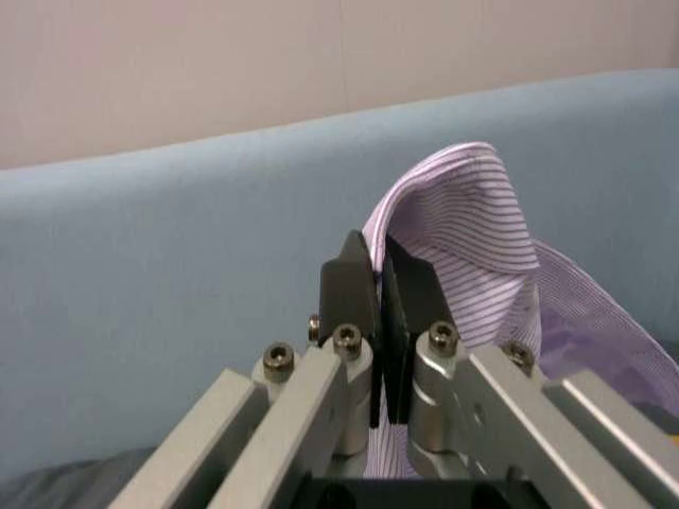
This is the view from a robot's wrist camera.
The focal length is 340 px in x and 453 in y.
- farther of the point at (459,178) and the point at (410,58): the point at (410,58)
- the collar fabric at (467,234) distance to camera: 16.0 cm
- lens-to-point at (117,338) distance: 54.0 cm
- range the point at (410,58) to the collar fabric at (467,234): 57.1 cm
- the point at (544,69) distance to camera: 69.1 cm
